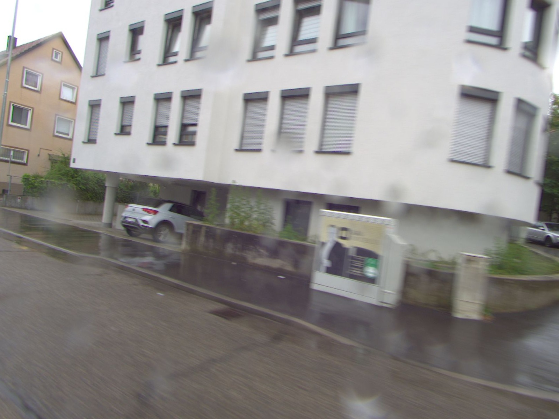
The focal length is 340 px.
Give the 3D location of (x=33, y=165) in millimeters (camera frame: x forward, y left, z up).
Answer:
(27716, 18697, 3191)

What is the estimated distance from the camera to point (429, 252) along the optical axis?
28.3 feet

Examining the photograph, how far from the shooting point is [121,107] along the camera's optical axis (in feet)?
47.5

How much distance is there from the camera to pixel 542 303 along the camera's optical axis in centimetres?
597

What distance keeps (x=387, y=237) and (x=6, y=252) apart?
26.3 feet

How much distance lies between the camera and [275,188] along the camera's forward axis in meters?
10.3

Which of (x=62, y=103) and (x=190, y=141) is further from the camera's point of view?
(x=62, y=103)

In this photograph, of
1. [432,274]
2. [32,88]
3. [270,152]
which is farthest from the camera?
[32,88]

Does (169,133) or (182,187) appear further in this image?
(182,187)

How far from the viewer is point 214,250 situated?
933 cm

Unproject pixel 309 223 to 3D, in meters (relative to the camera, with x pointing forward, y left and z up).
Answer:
(10.43, -0.92, -0.41)

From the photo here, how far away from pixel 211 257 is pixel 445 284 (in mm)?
5869

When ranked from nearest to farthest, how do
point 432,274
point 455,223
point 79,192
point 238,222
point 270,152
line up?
point 432,274
point 455,223
point 270,152
point 238,222
point 79,192

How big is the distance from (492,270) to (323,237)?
3364 mm

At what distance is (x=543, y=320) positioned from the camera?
5.64m

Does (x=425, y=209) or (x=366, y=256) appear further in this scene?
(x=425, y=209)

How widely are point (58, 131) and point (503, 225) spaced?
104 ft

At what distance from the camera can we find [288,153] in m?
10.1

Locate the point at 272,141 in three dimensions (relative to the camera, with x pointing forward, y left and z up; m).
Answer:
(10.50, 0.19, 1.98)

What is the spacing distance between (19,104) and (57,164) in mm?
6818

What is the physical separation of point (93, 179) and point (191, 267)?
17612 millimetres

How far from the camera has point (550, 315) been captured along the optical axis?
227 inches

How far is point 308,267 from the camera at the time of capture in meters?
7.62
